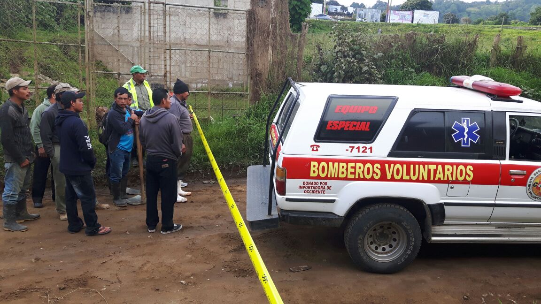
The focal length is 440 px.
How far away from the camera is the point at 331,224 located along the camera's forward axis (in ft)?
15.1

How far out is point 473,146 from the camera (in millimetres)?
4621

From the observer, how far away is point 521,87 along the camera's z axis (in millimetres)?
10117

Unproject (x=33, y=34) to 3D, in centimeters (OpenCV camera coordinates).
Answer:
(-456, -226, 843)

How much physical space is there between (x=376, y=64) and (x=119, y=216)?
6.66m

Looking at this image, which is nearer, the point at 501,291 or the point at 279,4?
the point at 501,291

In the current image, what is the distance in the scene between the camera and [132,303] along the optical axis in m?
4.14

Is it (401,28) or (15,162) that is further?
(401,28)

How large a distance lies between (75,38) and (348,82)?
20.0 feet

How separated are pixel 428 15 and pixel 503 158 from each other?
59561 millimetres

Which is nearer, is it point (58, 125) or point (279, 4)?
point (58, 125)

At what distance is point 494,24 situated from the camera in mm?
46094

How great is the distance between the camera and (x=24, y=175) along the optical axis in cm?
596

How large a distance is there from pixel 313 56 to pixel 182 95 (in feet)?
14.3

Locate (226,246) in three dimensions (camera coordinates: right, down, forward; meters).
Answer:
(-0.55, 1.16, 5.41)

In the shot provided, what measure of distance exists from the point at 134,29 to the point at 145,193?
26.3ft

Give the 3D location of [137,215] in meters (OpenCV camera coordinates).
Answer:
(-1.99, 0.95, 6.56)

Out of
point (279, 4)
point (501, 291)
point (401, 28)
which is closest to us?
point (501, 291)

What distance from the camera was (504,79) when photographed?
1043 centimetres

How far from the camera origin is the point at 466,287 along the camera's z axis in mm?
4484

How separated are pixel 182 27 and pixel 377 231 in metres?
9.52

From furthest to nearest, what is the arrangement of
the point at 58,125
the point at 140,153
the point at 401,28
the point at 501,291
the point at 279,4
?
the point at 401,28, the point at 279,4, the point at 140,153, the point at 58,125, the point at 501,291

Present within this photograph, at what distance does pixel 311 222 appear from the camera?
4621 millimetres
